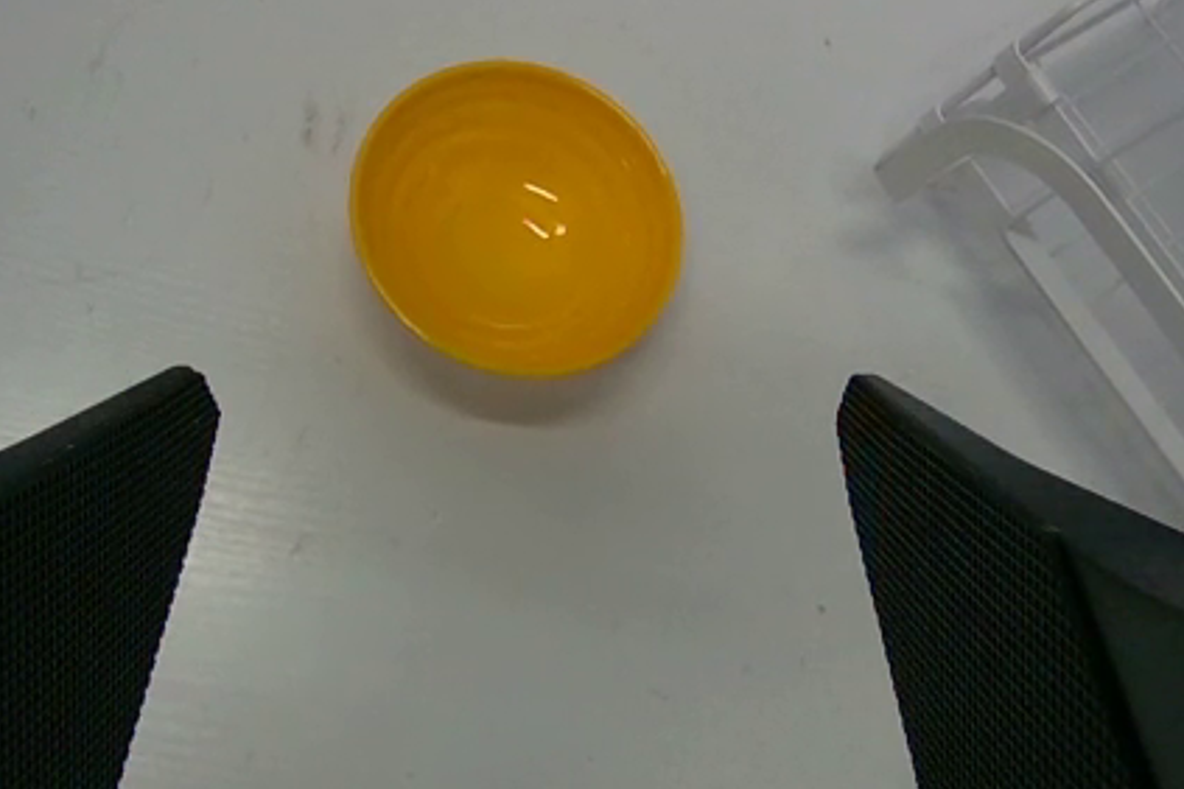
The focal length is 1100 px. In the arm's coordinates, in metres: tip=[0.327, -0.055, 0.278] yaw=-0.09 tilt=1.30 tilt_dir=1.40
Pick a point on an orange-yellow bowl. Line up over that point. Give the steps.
Orange-yellow bowl: pixel (516, 208)
Spot straight below the gripper: (326, 596)
Gap right in the image ≈ 0.058 m
Gap up in the image ≈ 0.148 m
Image right, in the arm's axes = (cos(yaw), sin(yaw)) = (cos(-0.09), sin(-0.09)) = (0.996, -0.090)
Image up, in the arm's axes = (-sin(yaw), cos(yaw)) = (0.090, 0.996)
Move = gap right × image right + gap up × image up = 0.058 × (0.996, -0.090) + 0.148 × (0.090, 0.996) = (0.071, 0.142) m
Target = tip + move = (0.327, -0.055) + (0.071, 0.142) = (0.398, 0.087) m
Length of the move = √(0.071² + 0.142²) = 0.159 m
Lined up to begin with (within 0.02 m)? 0.159 ≥ 0.02, so no
